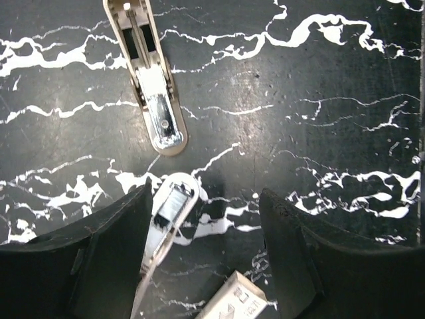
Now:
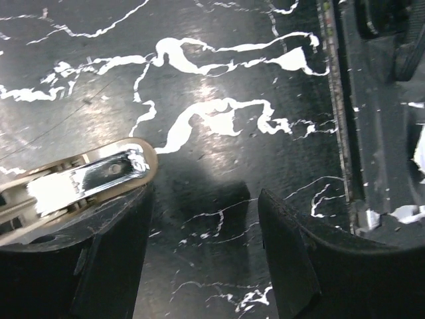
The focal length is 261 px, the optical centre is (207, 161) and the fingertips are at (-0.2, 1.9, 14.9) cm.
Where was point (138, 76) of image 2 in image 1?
out of view
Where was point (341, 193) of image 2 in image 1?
[416, 111]
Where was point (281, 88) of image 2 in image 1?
[382, 15]
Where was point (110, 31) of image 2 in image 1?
out of view
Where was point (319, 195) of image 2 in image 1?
[397, 108]
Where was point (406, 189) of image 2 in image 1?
out of view
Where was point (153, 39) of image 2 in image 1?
out of view
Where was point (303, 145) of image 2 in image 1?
[391, 65]
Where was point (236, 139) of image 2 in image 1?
[341, 48]
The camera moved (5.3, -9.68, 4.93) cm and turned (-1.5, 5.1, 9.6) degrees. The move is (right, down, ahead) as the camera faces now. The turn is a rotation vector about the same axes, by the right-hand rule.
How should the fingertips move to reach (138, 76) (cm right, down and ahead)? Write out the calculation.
Match in image 1: out of view, so can't triangulate
Depth by eye ~ 14.6 cm
Right of the camera = (x - centre x) * depth / focal length = (138 - 207) * 14.6 / 261 = -3.9 cm
Down from the camera = (y - centre y) * depth / focal length = (76 - 161) * 14.6 / 261 = -4.8 cm
From the fingertips = (right, down, depth) - fingertips = (-3.9, -4.8, 14.6) - (-0.2, 1.9, 14.9) = (-3.7, -6.7, -0.3) cm
Between the fingers? no
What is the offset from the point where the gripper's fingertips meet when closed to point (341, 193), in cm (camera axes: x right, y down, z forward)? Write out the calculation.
Match in image 1: (416, 111)
Lens distortion: small
With the camera's turn undone = (416, 111) rotated by (1.5, -5.1, -9.6) degrees = (371, 77)
Shift in y = 77 - 193 = -116 px
Pixels from centre = 77 - 161 = -84 px
Depth = (focal length * move down - pixels from centre * move ahead) / shift = (261 * (-9.68) - (-84) * 4.93) / (-116) = (-2526.48 - (-414.12)) / (-116) = -2112.36 / (-116) = 18.2 cm
Right of the camera = (x - centre x) * depth / focal length = (341 - 207) * 18.2 / 261 = 9.3 cm
Down from the camera = (y - centre y) * depth / focal length = (193 - 161) * 18.2 / 261 = 2.2 cm
From the fingertips = (right, down, depth) - fingertips = (9.3, 2.2, 18.2) - (-0.2, 1.9, 14.9) = (9.5, 0.3, 3.3) cm
Between the fingers? no
